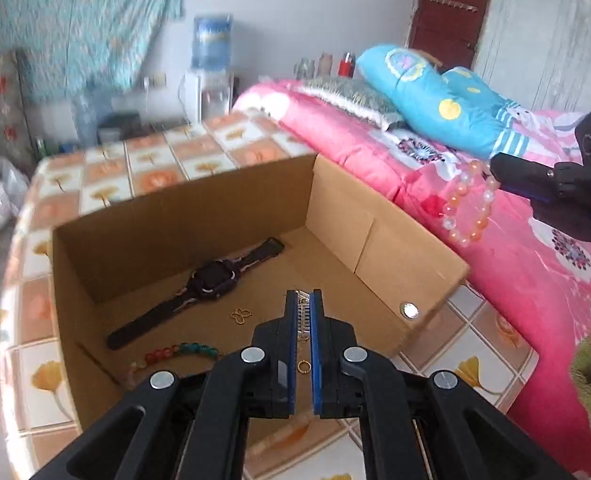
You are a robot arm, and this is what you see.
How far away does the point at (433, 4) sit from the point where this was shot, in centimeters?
Around 190.8 centimeters.

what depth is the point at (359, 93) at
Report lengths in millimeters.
I'd say 644 millimeters.

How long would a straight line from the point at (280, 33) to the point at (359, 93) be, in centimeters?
Looks like 161.1 centimeters.

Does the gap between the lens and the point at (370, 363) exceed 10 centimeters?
no

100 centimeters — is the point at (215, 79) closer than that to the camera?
no

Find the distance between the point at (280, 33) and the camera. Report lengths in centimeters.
Somewhere near 174.2 centimeters.

